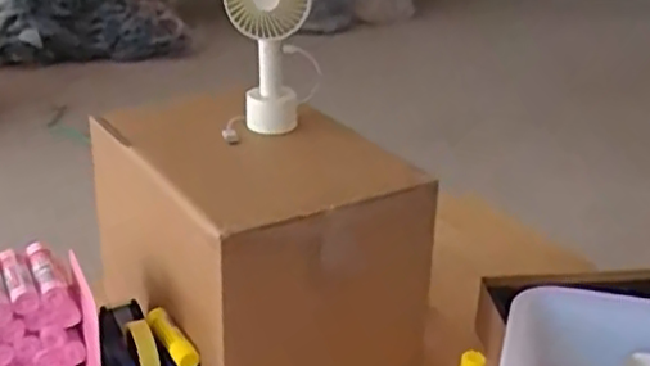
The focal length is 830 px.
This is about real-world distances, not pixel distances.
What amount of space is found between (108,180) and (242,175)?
0.580 ft

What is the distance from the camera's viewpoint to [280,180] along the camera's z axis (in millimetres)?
1135

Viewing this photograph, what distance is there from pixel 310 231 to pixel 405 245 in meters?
0.13

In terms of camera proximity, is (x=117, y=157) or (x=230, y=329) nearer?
(x=230, y=329)

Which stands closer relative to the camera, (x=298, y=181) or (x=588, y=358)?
(x=588, y=358)

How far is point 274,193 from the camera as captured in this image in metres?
1.15

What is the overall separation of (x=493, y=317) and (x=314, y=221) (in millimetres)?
414

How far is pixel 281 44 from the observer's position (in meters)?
1.00

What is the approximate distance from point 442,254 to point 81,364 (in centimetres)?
89.6

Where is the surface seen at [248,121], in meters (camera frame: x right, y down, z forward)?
(-0.096, -0.077, 1.037)

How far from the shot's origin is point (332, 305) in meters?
0.89

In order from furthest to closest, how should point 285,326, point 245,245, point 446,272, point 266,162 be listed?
point 446,272 > point 266,162 > point 285,326 > point 245,245

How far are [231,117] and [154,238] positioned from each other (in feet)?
0.80

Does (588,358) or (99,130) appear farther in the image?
(99,130)

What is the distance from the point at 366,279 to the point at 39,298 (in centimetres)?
35.2

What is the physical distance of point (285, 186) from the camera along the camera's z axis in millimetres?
1149

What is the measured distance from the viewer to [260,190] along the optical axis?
113.3cm

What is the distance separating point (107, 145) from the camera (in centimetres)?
104.2

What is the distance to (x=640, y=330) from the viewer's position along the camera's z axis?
0.92 m

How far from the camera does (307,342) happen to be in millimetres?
903

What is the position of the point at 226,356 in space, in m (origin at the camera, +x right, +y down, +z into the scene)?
(-0.102, 0.180, 0.863)

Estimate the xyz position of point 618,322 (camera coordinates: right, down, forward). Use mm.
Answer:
(318, 152, 922)

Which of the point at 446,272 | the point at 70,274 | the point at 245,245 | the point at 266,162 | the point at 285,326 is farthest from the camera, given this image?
the point at 446,272
